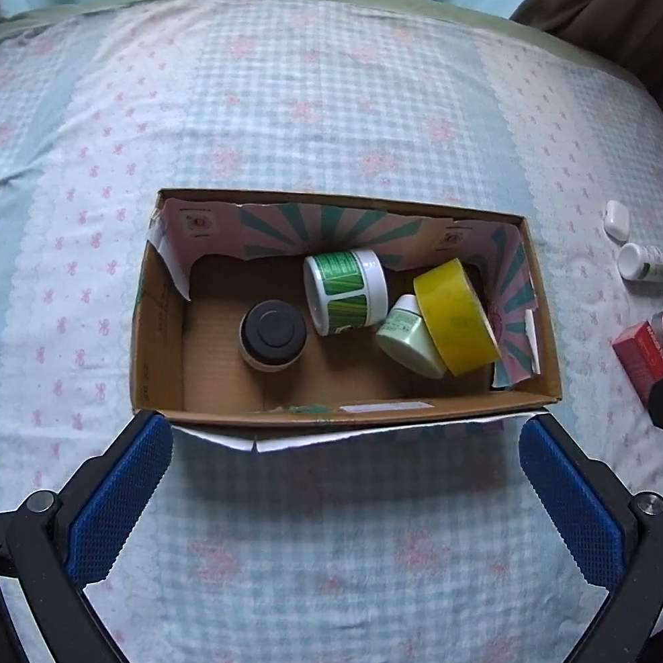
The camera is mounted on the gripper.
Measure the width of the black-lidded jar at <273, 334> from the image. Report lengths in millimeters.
About 53 mm
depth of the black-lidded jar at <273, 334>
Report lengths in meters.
About 0.318 m
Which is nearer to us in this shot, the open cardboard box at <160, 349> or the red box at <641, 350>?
The open cardboard box
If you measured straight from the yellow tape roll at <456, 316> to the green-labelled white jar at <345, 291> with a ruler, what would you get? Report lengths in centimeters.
About 8.8 cm
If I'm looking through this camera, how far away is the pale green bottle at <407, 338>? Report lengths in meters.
About 0.319 m
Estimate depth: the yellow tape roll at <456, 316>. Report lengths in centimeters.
About 30.6 cm
